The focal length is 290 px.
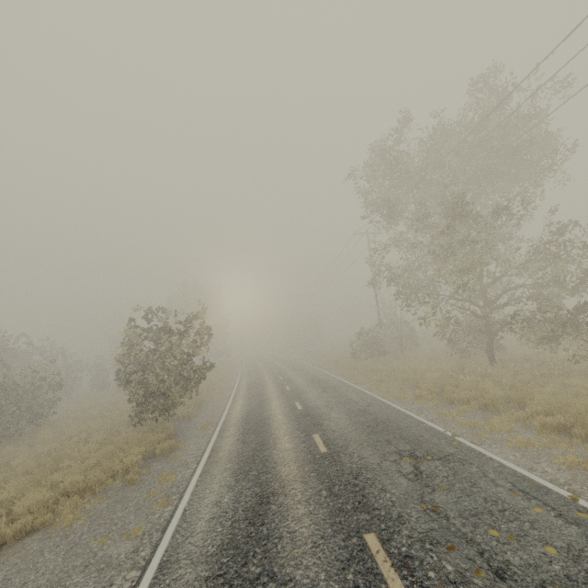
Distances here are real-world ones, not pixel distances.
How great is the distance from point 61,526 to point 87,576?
8.86 feet

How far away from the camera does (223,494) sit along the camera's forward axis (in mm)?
6902

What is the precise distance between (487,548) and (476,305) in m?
14.1

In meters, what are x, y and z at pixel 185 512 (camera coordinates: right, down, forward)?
(-2.41, 4.84, 6.52)

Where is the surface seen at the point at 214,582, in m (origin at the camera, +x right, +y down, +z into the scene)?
(-1.18, 4.30, 4.38)

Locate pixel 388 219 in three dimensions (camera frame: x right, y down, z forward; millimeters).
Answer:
(4960, -3944, 15484)

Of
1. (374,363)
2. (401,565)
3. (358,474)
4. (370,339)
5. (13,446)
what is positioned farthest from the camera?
(370,339)

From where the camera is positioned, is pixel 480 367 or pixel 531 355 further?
pixel 531 355

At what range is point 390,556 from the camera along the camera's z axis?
4273 mm

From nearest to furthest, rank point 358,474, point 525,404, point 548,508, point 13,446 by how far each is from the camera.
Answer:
point 548,508 < point 358,474 < point 525,404 < point 13,446

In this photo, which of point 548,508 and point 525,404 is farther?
point 525,404

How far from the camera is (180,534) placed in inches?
226

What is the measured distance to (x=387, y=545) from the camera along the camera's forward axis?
4492mm

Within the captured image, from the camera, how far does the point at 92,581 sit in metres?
5.12

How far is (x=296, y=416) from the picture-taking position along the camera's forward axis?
12.1 meters

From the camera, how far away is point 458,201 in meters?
12.3

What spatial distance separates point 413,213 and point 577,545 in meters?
15.2

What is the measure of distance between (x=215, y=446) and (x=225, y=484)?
331 centimetres

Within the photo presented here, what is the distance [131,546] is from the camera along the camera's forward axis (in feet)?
19.4

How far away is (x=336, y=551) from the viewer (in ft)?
14.9

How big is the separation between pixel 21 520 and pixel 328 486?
777cm

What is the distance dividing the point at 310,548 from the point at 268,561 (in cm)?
67

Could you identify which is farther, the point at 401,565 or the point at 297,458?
the point at 297,458
